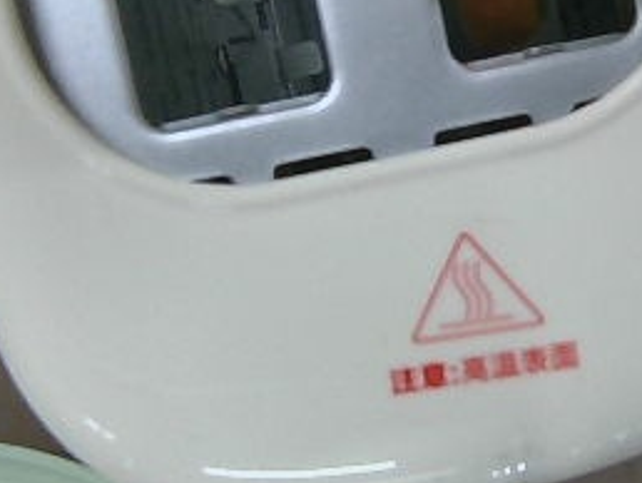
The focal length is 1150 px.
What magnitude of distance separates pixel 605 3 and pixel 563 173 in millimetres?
28

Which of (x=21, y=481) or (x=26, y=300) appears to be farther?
(x=21, y=481)

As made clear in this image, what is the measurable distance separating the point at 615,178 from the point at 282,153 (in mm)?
45

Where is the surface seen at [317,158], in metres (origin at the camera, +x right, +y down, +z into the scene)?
(0.000, -0.011, 0.158)

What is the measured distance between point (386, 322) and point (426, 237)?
12 mm

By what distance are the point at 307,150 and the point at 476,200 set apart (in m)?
0.024

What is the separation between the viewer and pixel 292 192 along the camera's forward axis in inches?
6.07

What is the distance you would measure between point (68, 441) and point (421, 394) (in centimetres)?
5.0

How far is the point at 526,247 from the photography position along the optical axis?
0.151m

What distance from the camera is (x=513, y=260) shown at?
15.1cm

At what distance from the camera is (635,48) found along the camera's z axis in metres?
0.152

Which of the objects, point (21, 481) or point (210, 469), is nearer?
point (210, 469)

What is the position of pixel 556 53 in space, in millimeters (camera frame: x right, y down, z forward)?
(32, -26, 155)

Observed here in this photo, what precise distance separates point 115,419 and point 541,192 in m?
0.065

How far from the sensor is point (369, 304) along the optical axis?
15.3 centimetres

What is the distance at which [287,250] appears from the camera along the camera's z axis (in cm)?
15.4

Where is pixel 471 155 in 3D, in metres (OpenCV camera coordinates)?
(0.020, -0.011, 0.152)

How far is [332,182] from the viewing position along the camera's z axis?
0.154 meters

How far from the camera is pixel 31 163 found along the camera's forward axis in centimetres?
15.8

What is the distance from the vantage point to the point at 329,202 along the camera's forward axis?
15.4 cm
